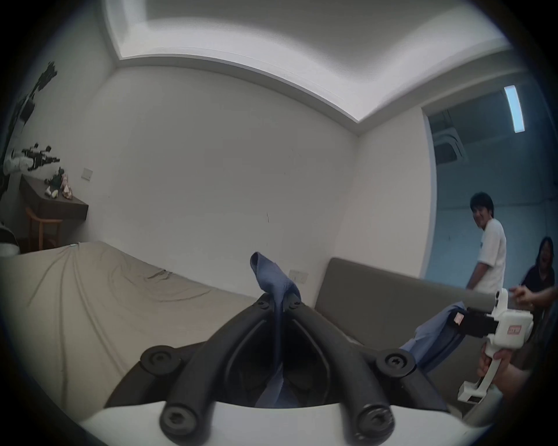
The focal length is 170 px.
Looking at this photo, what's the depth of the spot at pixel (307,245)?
approx. 1.39 metres
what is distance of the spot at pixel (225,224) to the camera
approx. 1.20 metres
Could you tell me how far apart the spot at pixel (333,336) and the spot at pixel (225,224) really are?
approx. 1.22 metres
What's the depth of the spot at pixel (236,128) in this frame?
approx. 1.22 metres
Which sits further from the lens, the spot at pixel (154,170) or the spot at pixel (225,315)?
the spot at pixel (154,170)
